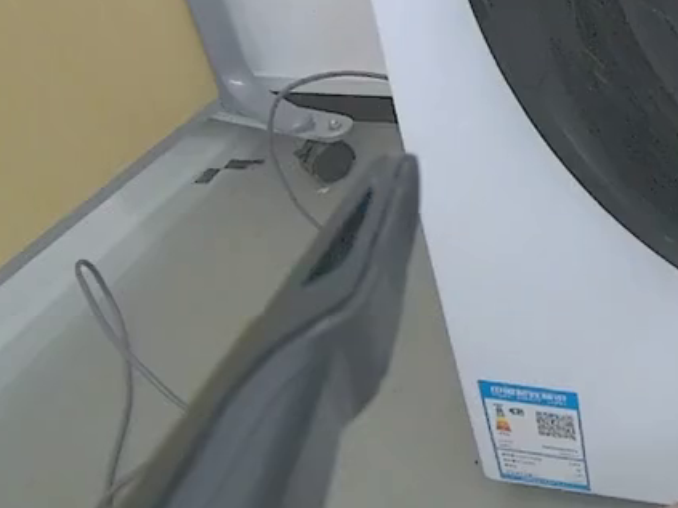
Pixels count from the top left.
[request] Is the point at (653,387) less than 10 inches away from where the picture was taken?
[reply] no
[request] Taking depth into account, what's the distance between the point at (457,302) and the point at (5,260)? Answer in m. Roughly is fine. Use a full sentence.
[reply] The estimated distance from the point at (5,260) to the point at (457,302) is 0.60 meters.
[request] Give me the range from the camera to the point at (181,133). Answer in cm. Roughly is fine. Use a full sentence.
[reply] The camera sees the point at (181,133) at a depth of 110 centimeters.
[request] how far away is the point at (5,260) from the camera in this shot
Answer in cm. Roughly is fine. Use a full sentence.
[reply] The depth of the point at (5,260) is 94 centimeters.
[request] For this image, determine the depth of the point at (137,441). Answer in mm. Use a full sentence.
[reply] The point at (137,441) appears at a camera distance of 805 millimeters.
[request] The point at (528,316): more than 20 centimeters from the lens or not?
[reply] yes
